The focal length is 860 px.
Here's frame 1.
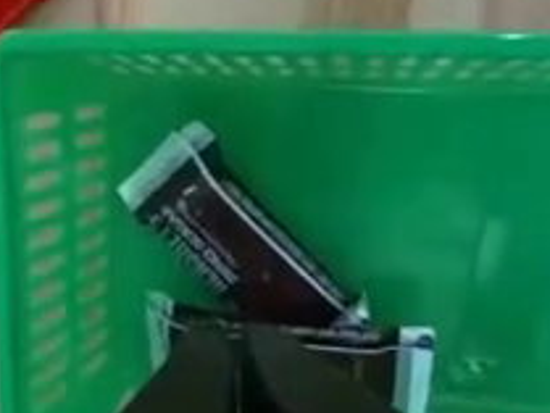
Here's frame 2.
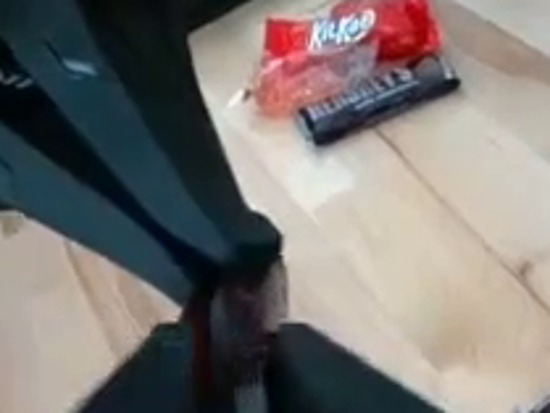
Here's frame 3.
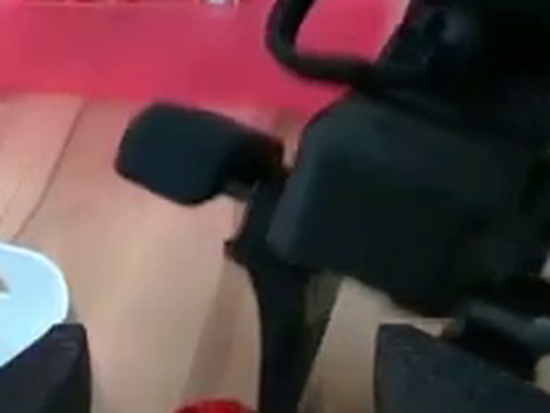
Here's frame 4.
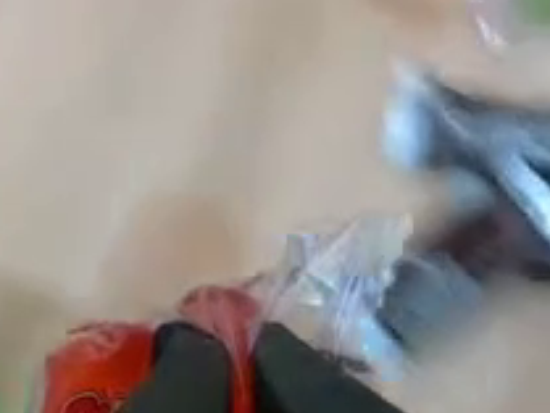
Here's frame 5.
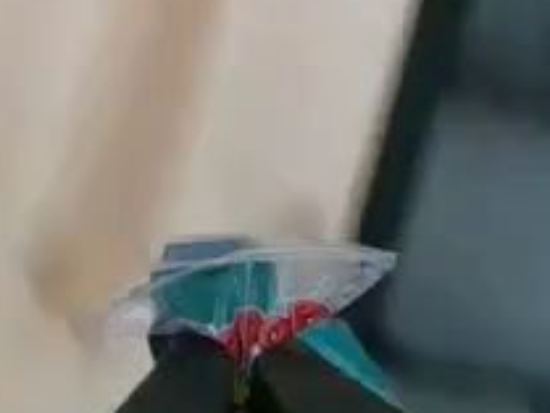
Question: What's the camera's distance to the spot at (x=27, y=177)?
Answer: 8.5 inches

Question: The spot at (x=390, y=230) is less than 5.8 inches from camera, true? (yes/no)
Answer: No

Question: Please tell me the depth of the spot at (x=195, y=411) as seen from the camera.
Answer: 3.1 inches

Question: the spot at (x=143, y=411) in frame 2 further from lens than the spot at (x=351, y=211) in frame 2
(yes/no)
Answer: No

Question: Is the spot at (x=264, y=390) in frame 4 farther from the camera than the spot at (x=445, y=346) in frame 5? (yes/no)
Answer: No

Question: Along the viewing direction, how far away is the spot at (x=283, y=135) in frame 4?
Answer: 12.0 inches

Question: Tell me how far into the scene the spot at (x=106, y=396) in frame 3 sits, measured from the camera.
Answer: 12.7 inches

